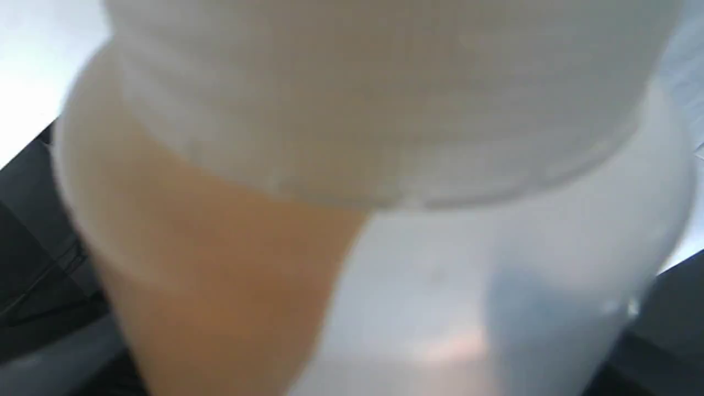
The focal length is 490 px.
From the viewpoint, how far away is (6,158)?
305mm

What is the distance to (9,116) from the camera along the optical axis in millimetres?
287

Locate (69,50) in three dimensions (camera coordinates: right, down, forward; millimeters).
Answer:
(-173, -83, 303)

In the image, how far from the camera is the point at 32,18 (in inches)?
10.48

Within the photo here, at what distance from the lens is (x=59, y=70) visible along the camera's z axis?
0.997ft

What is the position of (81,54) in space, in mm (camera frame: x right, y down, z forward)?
(-171, -83, 313)

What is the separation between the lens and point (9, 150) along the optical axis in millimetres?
304

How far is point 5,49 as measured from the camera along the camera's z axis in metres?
0.261

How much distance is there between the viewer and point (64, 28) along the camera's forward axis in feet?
0.953

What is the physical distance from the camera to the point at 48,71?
0.296m

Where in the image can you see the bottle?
(385, 165)
